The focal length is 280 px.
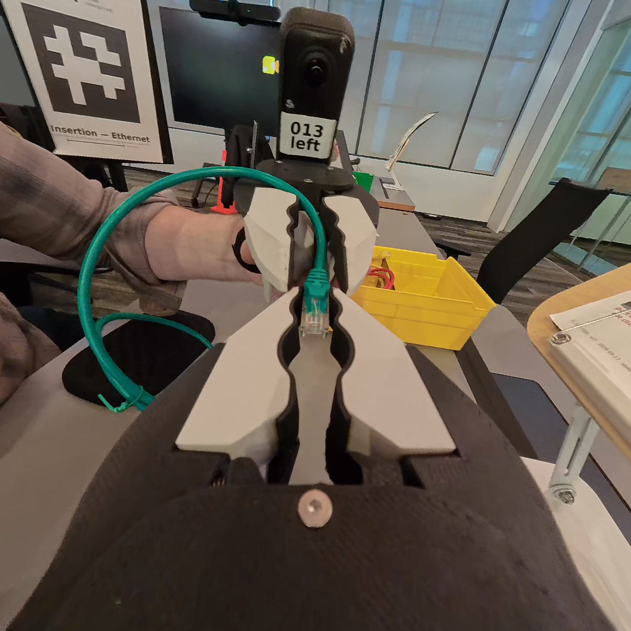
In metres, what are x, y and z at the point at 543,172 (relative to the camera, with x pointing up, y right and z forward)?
(2.112, 3.361, 4.154)

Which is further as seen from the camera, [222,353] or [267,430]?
[222,353]

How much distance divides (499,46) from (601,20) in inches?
39.34

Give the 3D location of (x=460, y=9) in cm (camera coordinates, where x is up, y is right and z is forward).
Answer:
(391.5, 184.3, 360.7)

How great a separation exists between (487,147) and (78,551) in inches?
224.86

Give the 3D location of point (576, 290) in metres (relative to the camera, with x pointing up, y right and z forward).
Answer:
(0.023, 0.245, 0.264)

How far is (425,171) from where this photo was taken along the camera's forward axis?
14.932 feet

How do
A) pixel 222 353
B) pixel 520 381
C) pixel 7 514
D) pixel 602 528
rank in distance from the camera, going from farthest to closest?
pixel 520 381 → pixel 602 528 → pixel 7 514 → pixel 222 353

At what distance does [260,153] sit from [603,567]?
9.052 ft

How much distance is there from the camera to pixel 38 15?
48.8 cm

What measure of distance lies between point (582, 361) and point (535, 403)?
0.271m

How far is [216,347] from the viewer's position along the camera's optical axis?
9.3 cm

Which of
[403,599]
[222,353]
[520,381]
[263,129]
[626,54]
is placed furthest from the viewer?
[626,54]

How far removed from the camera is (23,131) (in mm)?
1459

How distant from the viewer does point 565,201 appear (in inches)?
37.78

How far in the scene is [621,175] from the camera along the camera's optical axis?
3714 mm

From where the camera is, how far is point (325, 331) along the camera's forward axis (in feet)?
0.398

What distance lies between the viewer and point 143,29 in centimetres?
55.6

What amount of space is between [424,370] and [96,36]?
0.843m

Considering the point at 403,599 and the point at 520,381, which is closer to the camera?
the point at 403,599

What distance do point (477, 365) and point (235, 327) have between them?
411mm

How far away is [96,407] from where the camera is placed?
12.23 inches

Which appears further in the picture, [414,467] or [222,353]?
[222,353]
